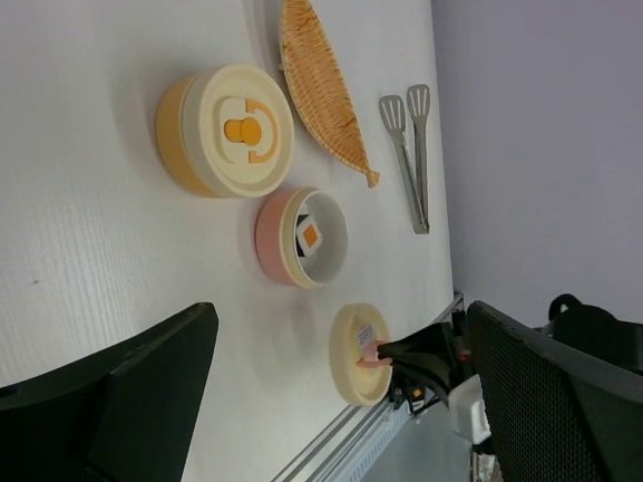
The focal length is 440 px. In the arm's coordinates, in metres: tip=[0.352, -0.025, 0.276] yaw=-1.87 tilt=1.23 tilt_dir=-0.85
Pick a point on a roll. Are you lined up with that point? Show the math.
Roll: at (310, 235)
Where the gripper would land if lowered straight down: (32, 297)
Gap right in the picture: about 0.270 m
Gap up in the picture: about 0.063 m
Picture right, in the arm's axes = (cos(yaw), sin(yaw)) = (cos(-1.87), sin(-1.87)) = (-0.295, -0.956)
Picture up, in the arm's axes = (-sin(yaw), cos(yaw)) = (0.956, -0.295)
Move = gap right * picture right + gap up * picture up = 0.270 * (-0.295, -0.956) + 0.063 * (0.956, -0.295) = (-0.019, -0.277) m
Target = tip + move = (0.352, -0.025) + (-0.019, -0.277) = (0.333, -0.302) m
Distance to move = sqrt((-0.019)^2 + (-0.277)^2) = 0.278 m
Lined up (within 0.02 m)? 0.278 >= 0.02, so no
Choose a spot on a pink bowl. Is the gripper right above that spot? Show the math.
Pink bowl: at (275, 228)
Where the gripper would land if lowered straight down: (32, 297)
Gap right in the picture: about 0.214 m
Gap up in the picture: about 0.067 m
Picture right, in the arm's axes = (cos(yaw), sin(yaw)) = (cos(-1.87), sin(-1.87)) = (-0.295, -0.956)
Picture up, in the arm's axes = (-sin(yaw), cos(yaw)) = (0.956, -0.295)
Move = gap right * picture right + gap up * picture up = 0.214 * (-0.295, -0.956) + 0.067 * (0.956, -0.295) = (0.001, -0.224) m
Target = tip + move = (0.352, -0.025) + (0.001, -0.224) = (0.353, -0.249) m
Distance to move = sqrt(0.001^2 + (-0.224)^2) = 0.224 m
Lined up (within 0.02 m)? 0.224 >= 0.02, so no
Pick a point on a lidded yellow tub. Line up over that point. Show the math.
Lidded yellow tub: at (226, 131)
Where the gripper would land if lowered straight down: (32, 297)
Gap right in the picture: about 0.115 m
Gap up in the picture: about 0.136 m
Picture right, in the arm's axes = (cos(yaw), sin(yaw)) = (cos(-1.87), sin(-1.87)) = (-0.295, -0.956)
Picture up, in the arm's axes = (-sin(yaw), cos(yaw)) = (0.956, -0.295)
Move = gap right * picture right + gap up * picture up = 0.115 * (-0.295, -0.956) + 0.136 * (0.956, -0.295) = (0.096, -0.150) m
Target = tip + move = (0.352, -0.025) + (0.096, -0.150) = (0.448, -0.175) m
Distance to move = sqrt(0.096^2 + (-0.150)^2) = 0.178 m
Lined up before the move (within 0.02 m)? 0.178 >= 0.02, so no
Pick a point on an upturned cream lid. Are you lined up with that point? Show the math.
Upturned cream lid: at (357, 334)
Where the gripper would land if lowered straight down: (32, 297)
Gap right in the picture: about 0.286 m
Gap up in the picture: about -0.047 m
Picture right, in the arm's axes = (cos(yaw), sin(yaw)) = (cos(-1.87), sin(-1.87)) = (-0.295, -0.956)
Picture up, in the arm's axes = (-sin(yaw), cos(yaw)) = (0.956, -0.295)
Move = gap right * picture right + gap up * picture up = 0.286 * (-0.295, -0.956) + (-0.047) * (0.956, -0.295) = (-0.129, -0.260) m
Target = tip + move = (0.352, -0.025) + (-0.129, -0.260) = (0.223, -0.285) m
Distance to move = sqrt((-0.129)^2 + (-0.260)^2) = 0.290 m
Lined up (within 0.02 m)? 0.290 >= 0.02, so no
